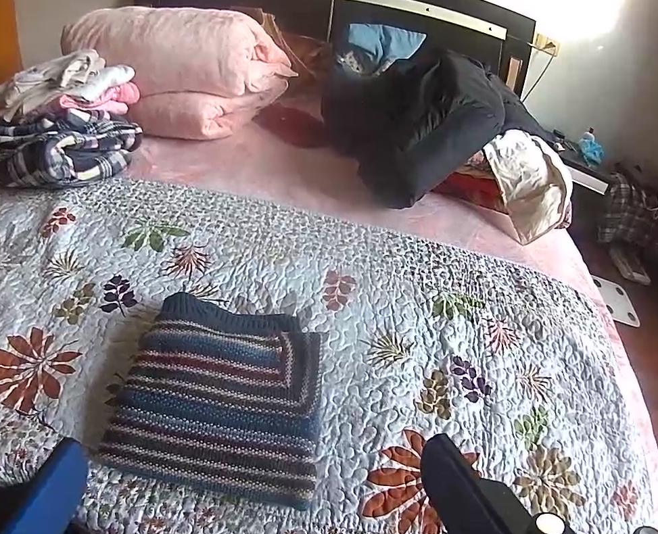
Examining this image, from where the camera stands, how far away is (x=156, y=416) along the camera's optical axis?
0.421 meters

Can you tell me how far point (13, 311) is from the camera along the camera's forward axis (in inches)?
21.24

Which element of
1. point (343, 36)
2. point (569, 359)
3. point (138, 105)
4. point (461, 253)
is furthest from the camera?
point (343, 36)

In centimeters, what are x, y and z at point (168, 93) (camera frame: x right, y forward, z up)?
(-40.5, 98.7, 47.7)

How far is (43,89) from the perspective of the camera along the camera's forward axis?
74.9cm

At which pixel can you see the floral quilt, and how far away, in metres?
(457,333), 0.688 metres

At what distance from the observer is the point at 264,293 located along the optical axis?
67.8 centimetres

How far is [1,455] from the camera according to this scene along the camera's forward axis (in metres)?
0.352

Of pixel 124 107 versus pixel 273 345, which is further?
pixel 124 107

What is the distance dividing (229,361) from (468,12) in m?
1.896

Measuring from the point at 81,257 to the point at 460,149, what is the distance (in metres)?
0.832

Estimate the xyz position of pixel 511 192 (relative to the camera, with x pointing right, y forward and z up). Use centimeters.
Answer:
(46.5, 97.2, 19.4)

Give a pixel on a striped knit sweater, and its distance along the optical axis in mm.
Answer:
(220, 397), 457 mm

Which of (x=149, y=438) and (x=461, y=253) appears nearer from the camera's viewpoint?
(x=149, y=438)

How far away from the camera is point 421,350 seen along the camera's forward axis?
0.646 meters

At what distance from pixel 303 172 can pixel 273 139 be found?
20.4 cm

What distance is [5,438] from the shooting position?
369mm

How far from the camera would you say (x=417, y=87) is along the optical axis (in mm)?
956

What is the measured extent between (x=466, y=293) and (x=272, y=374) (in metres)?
0.443
